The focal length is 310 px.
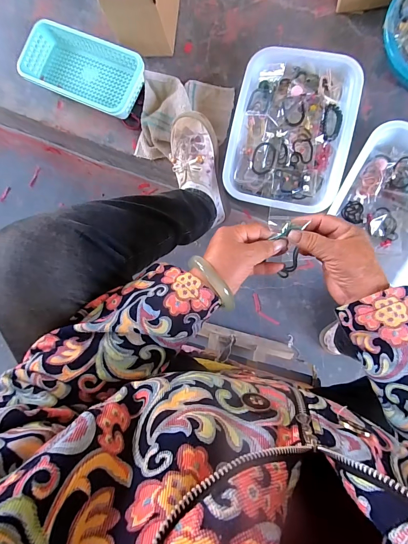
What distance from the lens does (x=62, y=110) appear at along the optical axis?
2.270ft

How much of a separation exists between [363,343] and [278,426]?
0.160 metres

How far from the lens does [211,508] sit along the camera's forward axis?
0.449 ft

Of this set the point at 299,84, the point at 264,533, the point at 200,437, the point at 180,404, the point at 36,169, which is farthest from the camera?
the point at 36,169

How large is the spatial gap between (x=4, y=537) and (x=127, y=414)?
10.1 cm

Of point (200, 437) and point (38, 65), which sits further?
point (38, 65)

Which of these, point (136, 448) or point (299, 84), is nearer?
point (136, 448)

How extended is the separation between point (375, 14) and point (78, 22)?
0.628m

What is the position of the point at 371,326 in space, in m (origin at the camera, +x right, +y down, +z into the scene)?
(0.173, 0.056, 0.316)

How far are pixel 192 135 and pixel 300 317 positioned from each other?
20.72 inches

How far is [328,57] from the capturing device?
22.03 inches

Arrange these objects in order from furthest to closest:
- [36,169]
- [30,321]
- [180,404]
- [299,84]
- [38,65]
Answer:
[36,169]
[38,65]
[299,84]
[30,321]
[180,404]

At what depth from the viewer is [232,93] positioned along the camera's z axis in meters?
0.648

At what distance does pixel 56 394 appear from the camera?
0.921 feet

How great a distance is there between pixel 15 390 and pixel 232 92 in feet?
2.146

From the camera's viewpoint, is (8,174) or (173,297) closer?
(173,297)

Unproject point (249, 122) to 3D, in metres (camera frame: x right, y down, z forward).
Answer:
(0.088, -0.288, 0.589)

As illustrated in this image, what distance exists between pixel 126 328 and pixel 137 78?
0.554 meters

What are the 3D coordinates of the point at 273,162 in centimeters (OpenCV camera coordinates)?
(13.1, -20.4, 57.3)

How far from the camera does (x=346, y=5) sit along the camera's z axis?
23.77 inches

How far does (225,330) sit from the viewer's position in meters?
0.797

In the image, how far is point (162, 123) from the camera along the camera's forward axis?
627 millimetres

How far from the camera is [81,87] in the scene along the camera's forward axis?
668 mm
